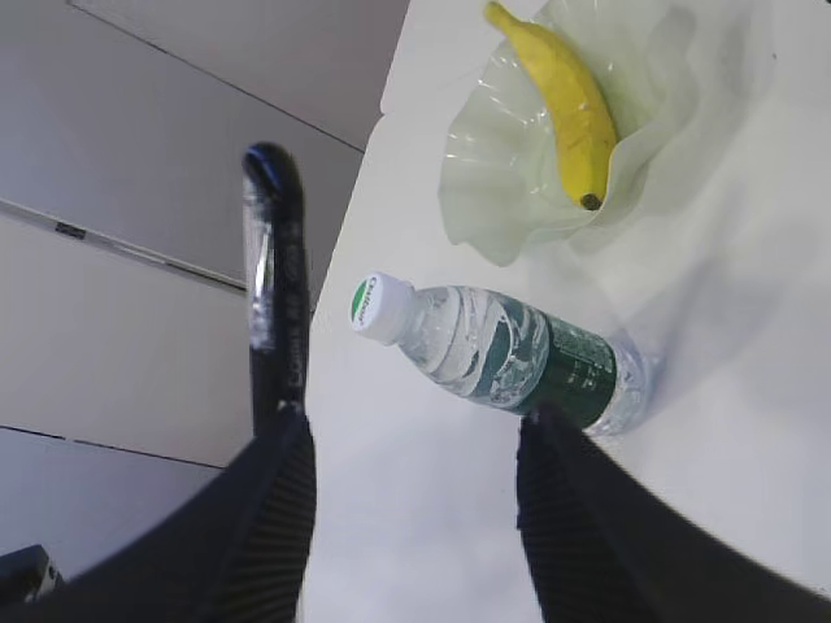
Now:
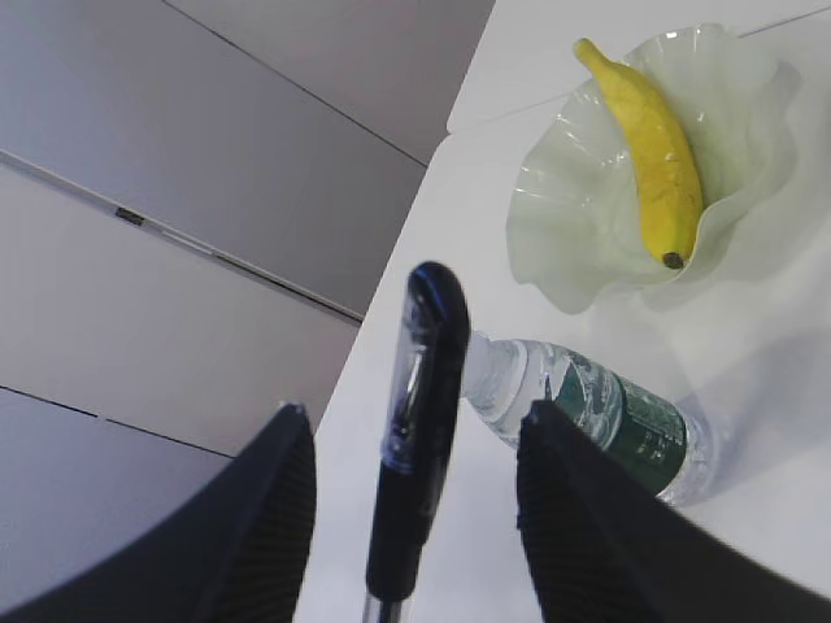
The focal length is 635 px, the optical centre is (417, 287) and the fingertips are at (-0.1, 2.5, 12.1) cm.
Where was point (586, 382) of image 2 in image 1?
[513, 321]
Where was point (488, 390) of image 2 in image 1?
[422, 339]
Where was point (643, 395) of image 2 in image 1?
[570, 328]
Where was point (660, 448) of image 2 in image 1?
[590, 376]
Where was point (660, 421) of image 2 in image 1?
[588, 351]
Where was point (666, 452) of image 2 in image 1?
[597, 380]
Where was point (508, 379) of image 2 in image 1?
[440, 328]
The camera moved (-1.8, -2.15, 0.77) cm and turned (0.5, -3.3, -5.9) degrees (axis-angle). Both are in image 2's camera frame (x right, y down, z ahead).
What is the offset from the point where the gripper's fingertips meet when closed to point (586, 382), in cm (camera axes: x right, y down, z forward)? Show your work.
Same point in image 1: (513, 321)
Lens distortion: small
Without the rotation = (513, 321) rotated by (-0.5, 3.3, 5.9) degrees = (546, 339)
Shift in y = 339 − 382 = -43 px
Pixels from centre = 339 − 287 = 52 px
Depth = (focal length × move down − pixels from centre × move ahead) ÷ shift = (635 × (-2.15) − 52 × 0.77) ÷ (-43) = (-1365.25 − 40.04) ÷ (-43) = -1405.29 ÷ (-43) = 32.7 cm
Right of the camera = (x − centre x) × depth ÷ focal length = (586 − 417) × 32.7 ÷ 635 = 8.7 cm
Down from the camera = (y − centre y) × depth ÷ focal length = (382 − 287) × 32.7 ÷ 635 = 4.9 cm
Offset = (right, down, depth) − fingertips = (8.7, 4.9, 32.7) − (-0.1, 2.5, 12.1) = (8.8, 2.4, 20.6) cm
Between the fingers? no
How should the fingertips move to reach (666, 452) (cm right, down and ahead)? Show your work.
Same point in image 1: (597, 380)
Lens distortion: small
Without the rotation = (597, 380) rotated by (-0.5, 3.3, 5.9) degrees = (626, 408)
Shift in y = 408 − 452 = -44 px
Pixels from centre = 408 − 287 = 121 px
Depth = (focal length × move down − pixels from centre × move ahead) ÷ shift = (635 × (-2.15) − 121 × 0.77) ÷ (-44) = (-1365.25 − 93.17) ÷ (-44) = -1458.42 ÷ (-44) = 33.1 cm
Right of the camera = (x − centre x) × depth ÷ focal length = (666 − 417) × 33.1 ÷ 635 = 13.0 cm
Down from the camera = (y − centre y) × depth ÷ focal length = (452 − 287) × 33.1 ÷ 635 = 8.6 cm
Offset = (right, down, depth) − fingertips = (13.0, 8.6, 33.1) − (-0.1, 2.5, 12.1) = (13.1, 6.1, 21.0) cm
Between the fingers? no
